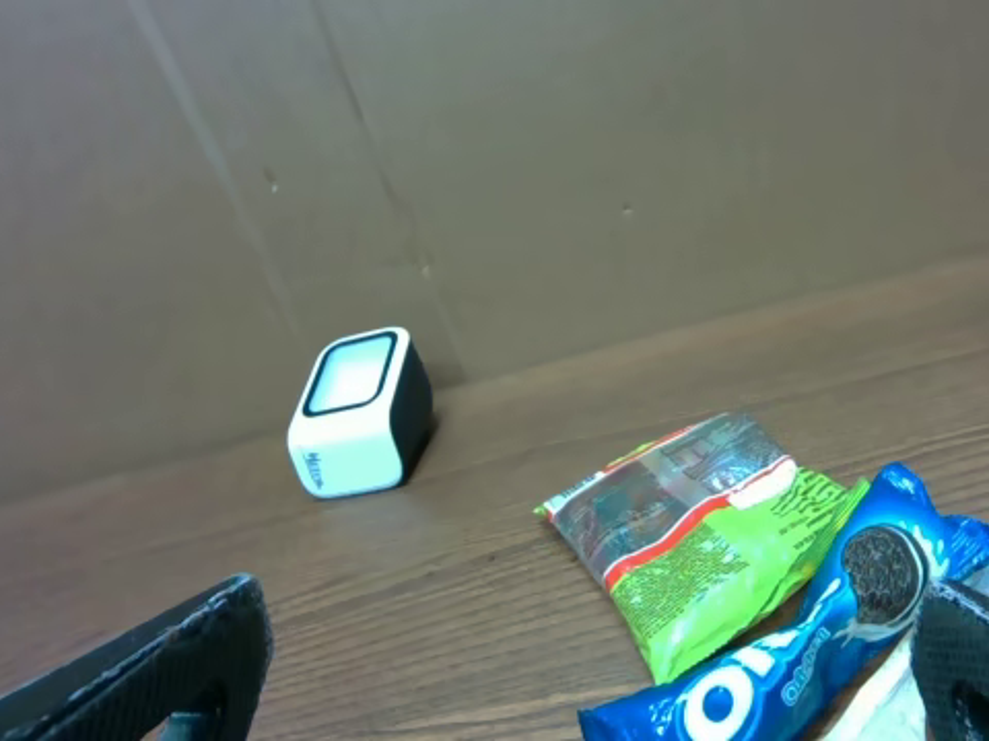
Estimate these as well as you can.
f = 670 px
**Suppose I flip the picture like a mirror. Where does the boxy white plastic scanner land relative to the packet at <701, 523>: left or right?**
Right.

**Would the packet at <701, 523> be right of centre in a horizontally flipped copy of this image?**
No.

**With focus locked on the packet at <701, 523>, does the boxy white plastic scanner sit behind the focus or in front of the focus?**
Behind the focus.

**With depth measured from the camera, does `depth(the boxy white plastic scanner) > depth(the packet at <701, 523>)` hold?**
Yes.

